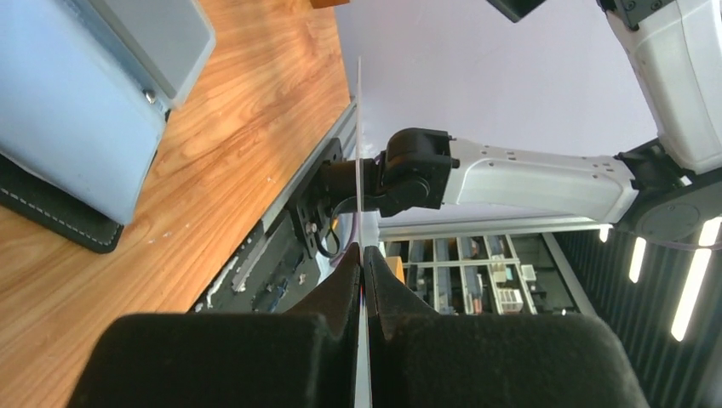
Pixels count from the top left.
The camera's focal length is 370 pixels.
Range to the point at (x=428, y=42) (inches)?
25.2 inches.
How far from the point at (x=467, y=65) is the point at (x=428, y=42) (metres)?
0.079 metres.
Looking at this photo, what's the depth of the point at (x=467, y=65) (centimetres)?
64.9 centimetres.
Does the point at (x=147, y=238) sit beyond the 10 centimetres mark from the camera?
Yes.
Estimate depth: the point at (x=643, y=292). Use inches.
140.0 inches.
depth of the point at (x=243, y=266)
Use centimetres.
26.3 centimetres.
